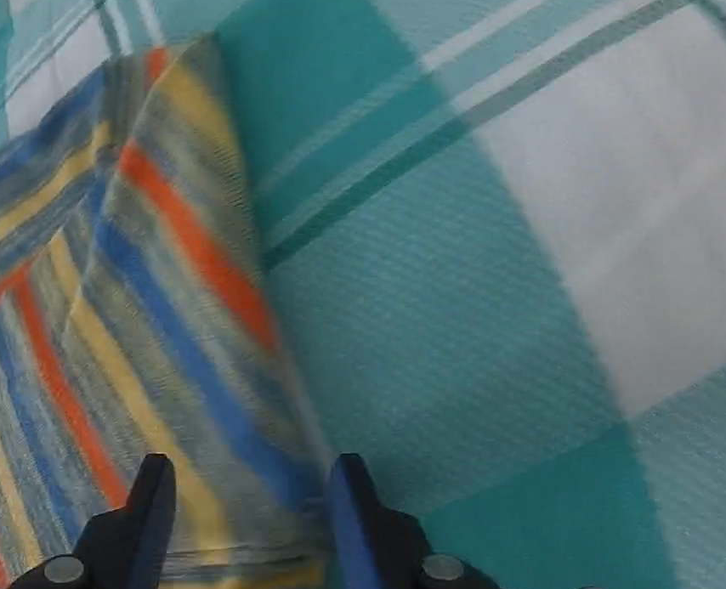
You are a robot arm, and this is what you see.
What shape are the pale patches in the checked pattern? They look like four-sided blocks with straight edges.
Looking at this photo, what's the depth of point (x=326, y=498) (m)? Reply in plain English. From where the picture was taken, point (x=326, y=498) is about 0.12 metres away.
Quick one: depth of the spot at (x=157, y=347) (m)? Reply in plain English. The camera sees the spot at (x=157, y=347) at a depth of 0.14 metres.
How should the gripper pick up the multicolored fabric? Pinch a fold gently and lift.
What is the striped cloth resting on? The striped cloth is lying on a teal and white plaid fabric.
